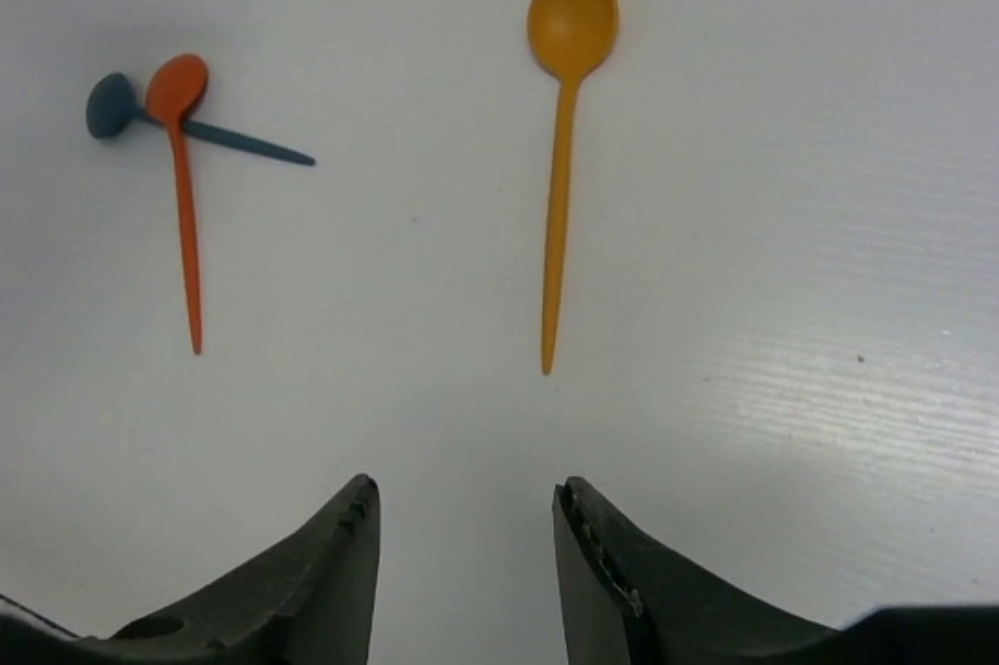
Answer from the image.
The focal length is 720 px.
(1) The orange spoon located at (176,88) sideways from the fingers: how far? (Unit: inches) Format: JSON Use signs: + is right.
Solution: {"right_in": -6.4}
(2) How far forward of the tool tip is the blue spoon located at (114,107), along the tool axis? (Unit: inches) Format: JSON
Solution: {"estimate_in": 12.4}
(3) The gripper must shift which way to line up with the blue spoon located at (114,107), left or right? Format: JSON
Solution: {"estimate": "left"}
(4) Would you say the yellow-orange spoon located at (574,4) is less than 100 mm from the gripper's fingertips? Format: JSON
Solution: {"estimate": false}
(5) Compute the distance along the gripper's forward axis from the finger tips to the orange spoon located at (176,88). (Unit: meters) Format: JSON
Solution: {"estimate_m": 0.308}
